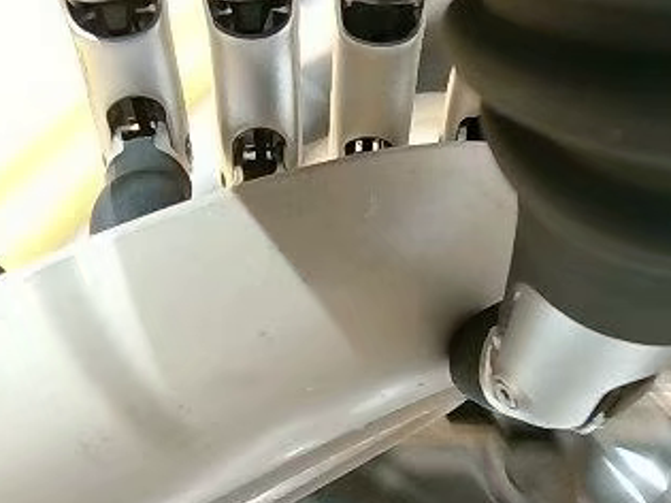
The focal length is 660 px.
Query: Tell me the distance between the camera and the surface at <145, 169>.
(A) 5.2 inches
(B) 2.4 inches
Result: A
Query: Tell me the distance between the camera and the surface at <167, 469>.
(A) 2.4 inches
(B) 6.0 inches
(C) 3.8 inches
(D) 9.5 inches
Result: C
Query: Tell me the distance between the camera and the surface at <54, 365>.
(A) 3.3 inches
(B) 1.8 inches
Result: A
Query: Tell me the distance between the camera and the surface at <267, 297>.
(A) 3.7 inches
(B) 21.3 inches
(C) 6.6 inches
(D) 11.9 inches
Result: A
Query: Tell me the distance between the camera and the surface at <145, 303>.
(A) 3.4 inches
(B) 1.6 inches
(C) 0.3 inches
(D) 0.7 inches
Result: A
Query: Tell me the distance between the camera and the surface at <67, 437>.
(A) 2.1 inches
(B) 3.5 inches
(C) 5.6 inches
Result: B
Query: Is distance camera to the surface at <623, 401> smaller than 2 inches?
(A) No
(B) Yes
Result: A
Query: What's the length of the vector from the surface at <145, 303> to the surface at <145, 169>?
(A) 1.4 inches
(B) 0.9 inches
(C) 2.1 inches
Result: C
